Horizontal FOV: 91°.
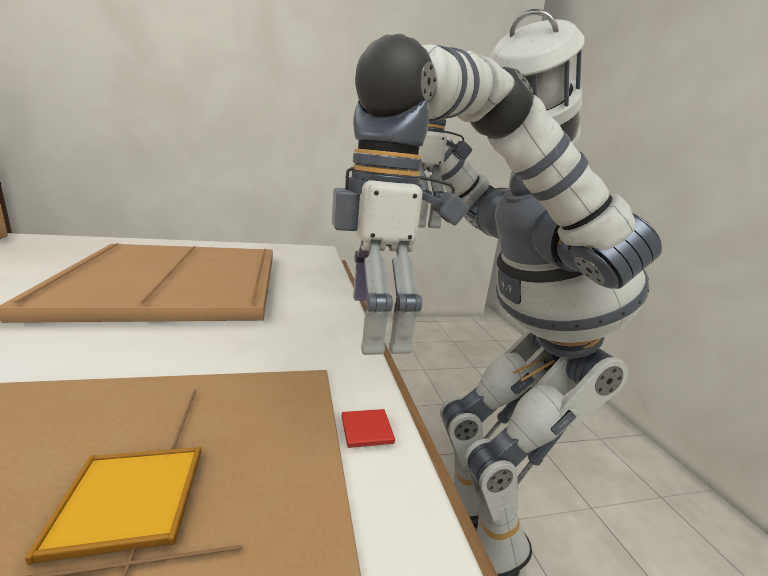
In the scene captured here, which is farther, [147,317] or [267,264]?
[267,264]

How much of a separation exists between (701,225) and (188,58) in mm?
2416

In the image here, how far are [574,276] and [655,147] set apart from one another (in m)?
1.376

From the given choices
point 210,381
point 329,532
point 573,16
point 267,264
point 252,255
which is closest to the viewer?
point 329,532

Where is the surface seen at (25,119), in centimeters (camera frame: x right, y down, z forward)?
(-172.6, -81.1, 183.4)

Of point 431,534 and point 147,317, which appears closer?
point 431,534

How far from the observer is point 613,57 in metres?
1.884

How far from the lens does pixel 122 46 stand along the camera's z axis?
1.822 m

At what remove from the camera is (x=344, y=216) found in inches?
13.63

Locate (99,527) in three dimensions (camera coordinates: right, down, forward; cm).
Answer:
(-22.4, 18.9, 30.1)

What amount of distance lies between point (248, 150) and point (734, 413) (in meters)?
2.445

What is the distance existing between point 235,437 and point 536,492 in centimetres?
127.6

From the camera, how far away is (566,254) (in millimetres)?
643

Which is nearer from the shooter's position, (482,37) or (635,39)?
(635,39)

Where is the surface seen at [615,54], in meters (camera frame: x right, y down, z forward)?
(1.138, -1.148, 1.872)

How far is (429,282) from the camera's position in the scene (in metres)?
2.631

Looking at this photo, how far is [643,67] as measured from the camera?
1723mm

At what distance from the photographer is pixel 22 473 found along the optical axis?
1.144 feet

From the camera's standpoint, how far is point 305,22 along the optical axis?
1955 mm

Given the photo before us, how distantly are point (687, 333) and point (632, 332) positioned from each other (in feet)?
0.823

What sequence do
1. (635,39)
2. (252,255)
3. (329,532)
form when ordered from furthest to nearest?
(635,39)
(252,255)
(329,532)

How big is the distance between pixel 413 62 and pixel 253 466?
397mm

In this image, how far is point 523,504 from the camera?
4.198 ft
